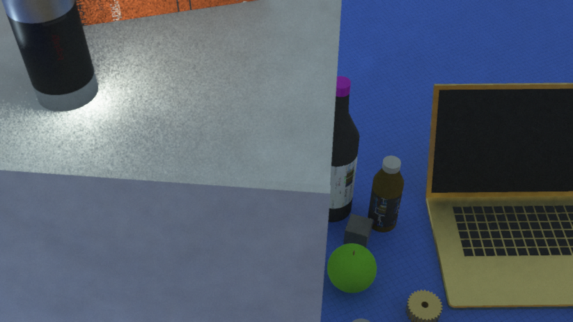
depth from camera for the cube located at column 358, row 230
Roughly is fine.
~114 cm
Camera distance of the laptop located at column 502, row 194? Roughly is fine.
~123 cm
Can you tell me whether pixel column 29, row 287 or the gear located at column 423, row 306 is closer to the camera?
Pixel column 29, row 287
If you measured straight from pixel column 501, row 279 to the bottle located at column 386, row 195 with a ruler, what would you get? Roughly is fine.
~24 cm
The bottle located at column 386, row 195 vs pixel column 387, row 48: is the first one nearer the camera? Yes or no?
Yes
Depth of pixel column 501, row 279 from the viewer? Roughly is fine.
~111 cm
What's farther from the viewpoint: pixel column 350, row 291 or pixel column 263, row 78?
Pixel column 350, row 291
